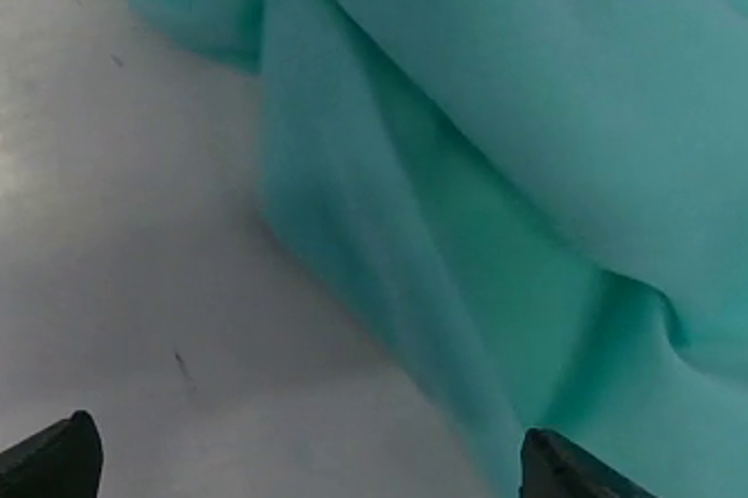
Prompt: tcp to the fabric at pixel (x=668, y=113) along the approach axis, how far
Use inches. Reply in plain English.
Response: The gripper's remaining advance to be level with the fabric at pixel (x=668, y=113) is 2.7 in.

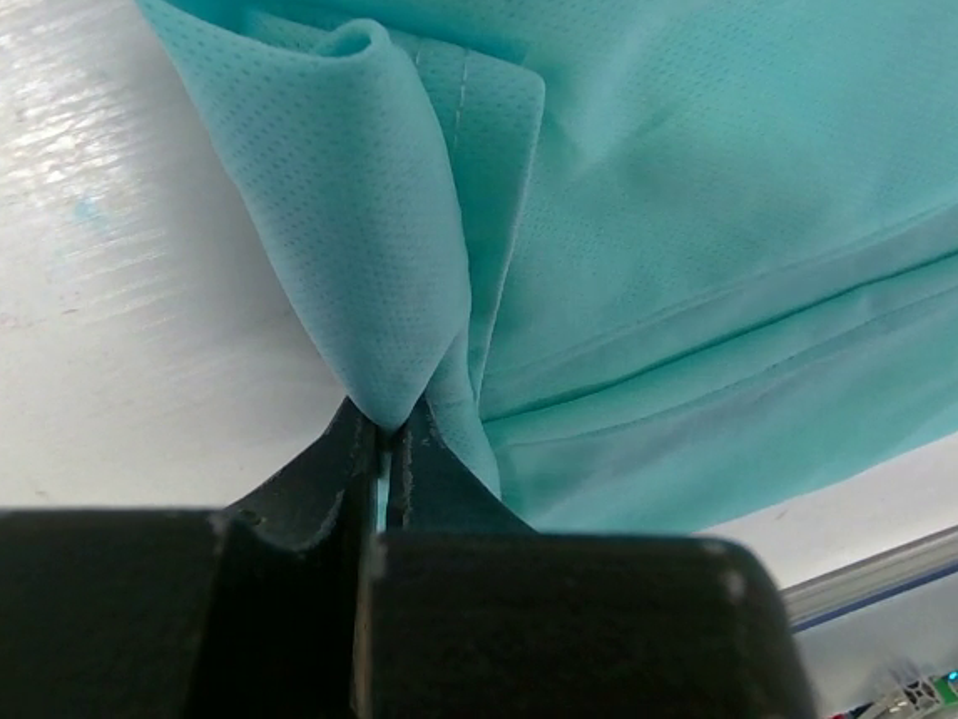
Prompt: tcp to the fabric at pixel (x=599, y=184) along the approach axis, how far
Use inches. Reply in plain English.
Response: The gripper's remaining advance to be level with the fabric at pixel (x=599, y=184) is 0.8 in.

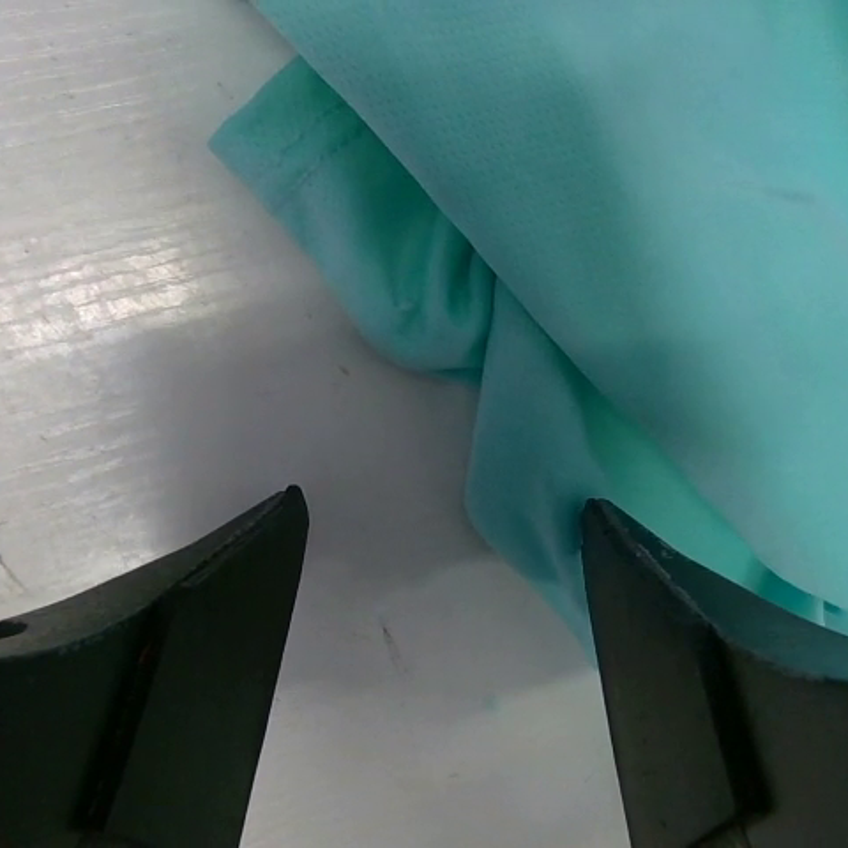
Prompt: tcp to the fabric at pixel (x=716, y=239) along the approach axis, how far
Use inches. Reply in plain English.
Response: The gripper's remaining advance to be level with the fabric at pixel (x=716, y=239) is 1.2 in.

